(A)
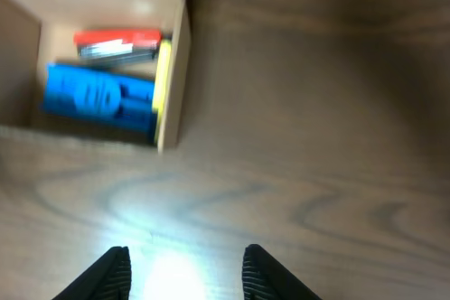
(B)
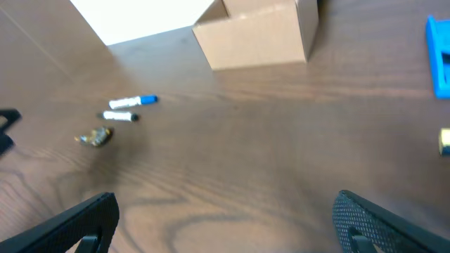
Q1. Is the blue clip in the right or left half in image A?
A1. left

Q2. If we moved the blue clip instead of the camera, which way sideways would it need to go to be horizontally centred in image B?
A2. left

